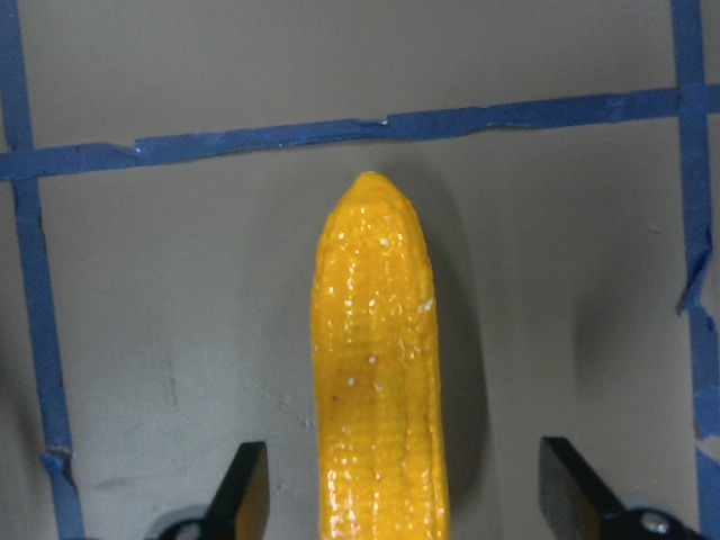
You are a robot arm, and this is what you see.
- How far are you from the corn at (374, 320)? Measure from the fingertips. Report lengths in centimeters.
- 4.7 cm
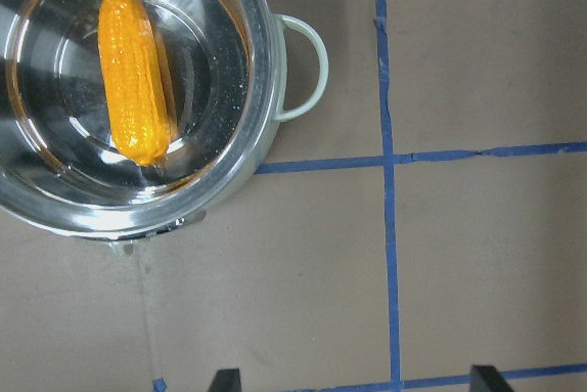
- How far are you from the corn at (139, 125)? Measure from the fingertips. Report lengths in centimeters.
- 28.1 cm
